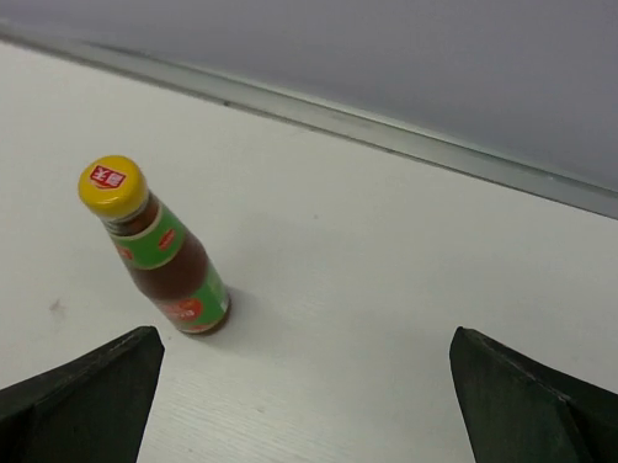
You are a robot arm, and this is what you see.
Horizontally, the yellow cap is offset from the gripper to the left.
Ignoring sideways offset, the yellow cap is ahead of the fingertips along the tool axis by 107 millimeters.
